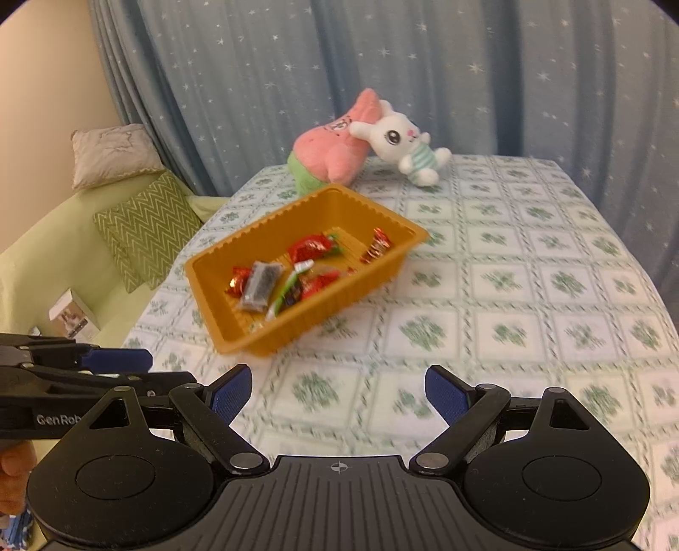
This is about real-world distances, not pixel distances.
How far off is point (279, 374) from point (153, 72)? Round it. Don't use digits.
one hundred forty-four centimetres
Going by depth from the camera, is point (509, 171) the nearer one relative to point (69, 313)? Return a boolean.
true
How much farther away does point (173, 295) sit than point (279, 374)? Round it. Don't use digits.
fourteen centimetres
Checking: how far is point (534, 185) from my camera right now? Round it. Don't use digits.
fifty-three centimetres
